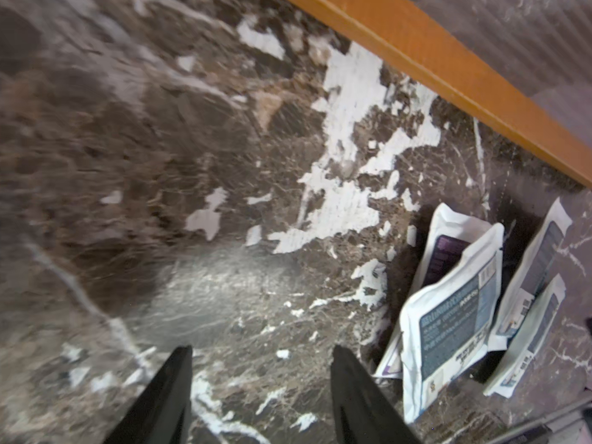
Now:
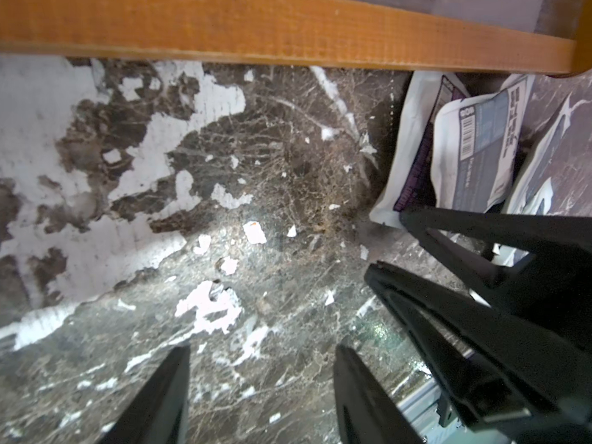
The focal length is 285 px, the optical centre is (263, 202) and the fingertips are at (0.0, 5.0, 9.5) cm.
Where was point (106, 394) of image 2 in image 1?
[292, 321]
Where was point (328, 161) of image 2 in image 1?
[464, 202]
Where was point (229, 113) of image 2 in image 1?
[430, 144]
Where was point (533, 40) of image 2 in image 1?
out of view
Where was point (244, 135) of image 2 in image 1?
[431, 162]
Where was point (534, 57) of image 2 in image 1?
out of view
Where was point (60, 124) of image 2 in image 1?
[360, 113]
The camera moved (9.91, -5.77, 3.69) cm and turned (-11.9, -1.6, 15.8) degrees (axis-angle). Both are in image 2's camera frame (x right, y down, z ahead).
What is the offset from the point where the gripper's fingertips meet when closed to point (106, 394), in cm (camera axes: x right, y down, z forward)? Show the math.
Same point in image 1: (292, 321)
Lens distortion: small
With the camera's turn undone = (292, 321) rotated by (11.9, 1.6, -15.8) degrees = (320, 245)
Disparity in x = 320 - 106 = 214 px
Pixels from centre = 320 - 263 = 57 px
Depth = (focal length * move right - pixels from centre * move ahead) / disparity = (285 * 9.91 - 57 * 3.69) / 214 = (2824.35 - 210.33) / 214 = 2614.02 / 214 = 12.2 cm
Right of the camera: about -6.7 cm
Down from the camera: about 7.7 cm
Offset = (right, down, depth) - fingertips = (-6.7, 7.7, 12.2) - (0.0, 5.0, 9.5) = (-6.7, 2.7, 2.7) cm
Between the fingers? no
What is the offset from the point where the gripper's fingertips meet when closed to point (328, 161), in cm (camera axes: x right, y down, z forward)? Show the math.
Same point in image 1: (464, 202)
Lens distortion: small
With the camera's turn undone = (464, 202) rotated by (11.9, 1.6, -15.8) degrees = (469, 82)
Disparity in x = 469 - 328 = 141 px
Pixels from centre = 469 - 263 = 206 px
Depth = (focal length * move right - pixels from centre * move ahead) / disparity = (285 * 9.91 - 206 * 3.69) / 141 = (2824.35 - 760.14) / 141 = 2064.21 / 141 = 14.6 cm
Right of the camera = (x - centre x) * depth / focal length = (328 - 263) * 14.6 / 285 = 3.3 cm
Down from the camera = (y - centre y) * depth / focal length = (161 - 202) * 14.6 / 285 = -2.1 cm
Offset = (right, down, depth) - fingertips = (3.3, -2.1, 14.6) - (0.0, 5.0, 9.5) = (3.3, -7.1, 5.1) cm
Between the fingers? no
